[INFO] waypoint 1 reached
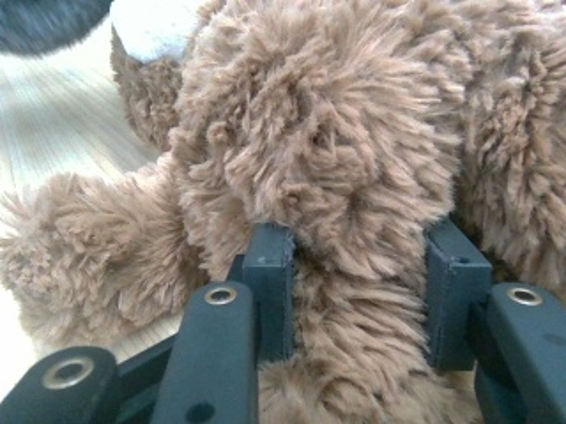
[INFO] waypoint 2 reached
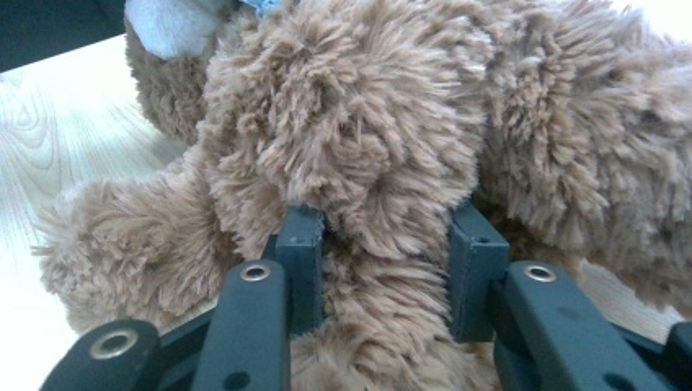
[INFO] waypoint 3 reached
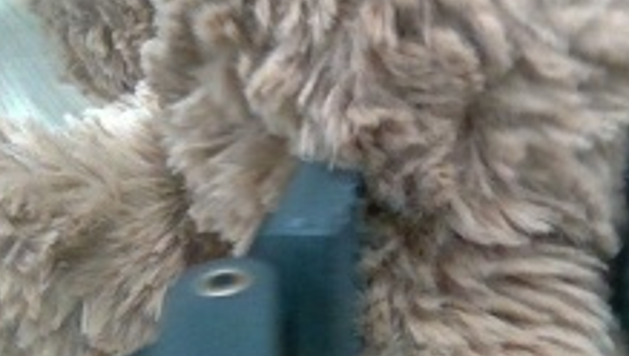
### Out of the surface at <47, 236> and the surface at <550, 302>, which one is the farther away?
the surface at <47, 236>

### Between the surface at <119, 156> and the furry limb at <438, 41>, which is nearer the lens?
the furry limb at <438, 41>

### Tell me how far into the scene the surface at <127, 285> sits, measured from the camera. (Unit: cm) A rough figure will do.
12 cm

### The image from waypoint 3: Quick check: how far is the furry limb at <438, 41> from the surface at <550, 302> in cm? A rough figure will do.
4 cm

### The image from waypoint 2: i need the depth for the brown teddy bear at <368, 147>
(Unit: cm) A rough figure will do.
8 cm

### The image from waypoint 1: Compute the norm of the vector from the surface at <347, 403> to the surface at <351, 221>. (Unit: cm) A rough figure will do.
4 cm

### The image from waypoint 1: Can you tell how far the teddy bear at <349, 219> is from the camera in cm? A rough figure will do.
8 cm

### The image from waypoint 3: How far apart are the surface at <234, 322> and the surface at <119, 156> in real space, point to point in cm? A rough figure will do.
6 cm

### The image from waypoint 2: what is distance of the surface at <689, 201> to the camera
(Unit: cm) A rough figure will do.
7 cm

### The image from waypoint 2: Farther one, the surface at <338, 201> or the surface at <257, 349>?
the surface at <338, 201>

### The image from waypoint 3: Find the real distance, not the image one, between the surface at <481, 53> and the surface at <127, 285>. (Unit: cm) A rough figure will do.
8 cm

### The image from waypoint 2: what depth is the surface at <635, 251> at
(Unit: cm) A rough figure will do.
8 cm

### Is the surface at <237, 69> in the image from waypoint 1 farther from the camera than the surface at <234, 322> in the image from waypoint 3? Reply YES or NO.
YES

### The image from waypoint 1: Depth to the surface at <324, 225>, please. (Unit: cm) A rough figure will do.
8 cm

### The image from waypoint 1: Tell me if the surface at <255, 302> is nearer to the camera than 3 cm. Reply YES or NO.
NO

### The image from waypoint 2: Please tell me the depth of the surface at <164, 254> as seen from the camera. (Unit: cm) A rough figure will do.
10 cm

